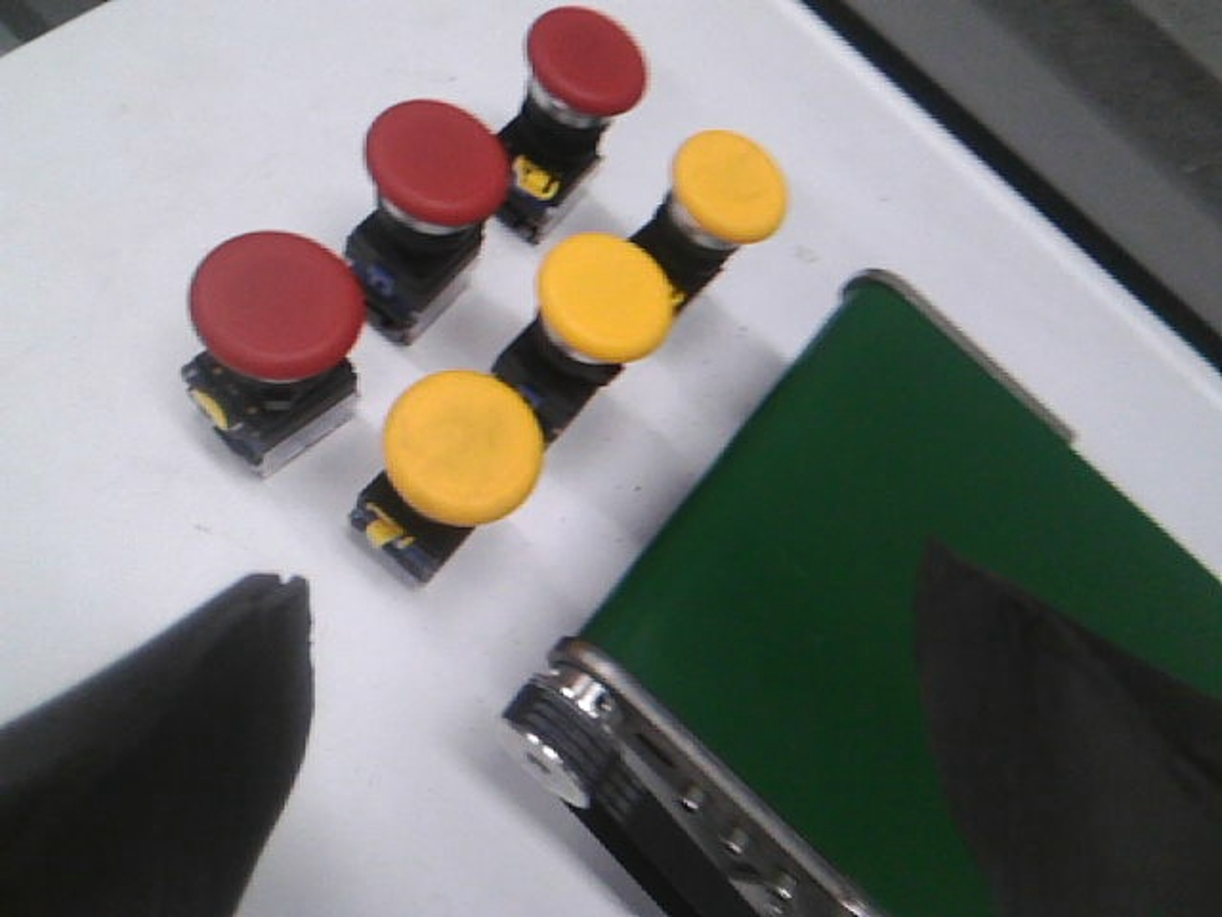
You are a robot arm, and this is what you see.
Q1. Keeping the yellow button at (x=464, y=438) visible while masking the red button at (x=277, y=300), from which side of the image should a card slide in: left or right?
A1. left

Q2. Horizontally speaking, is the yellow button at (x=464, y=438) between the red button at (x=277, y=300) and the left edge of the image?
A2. no

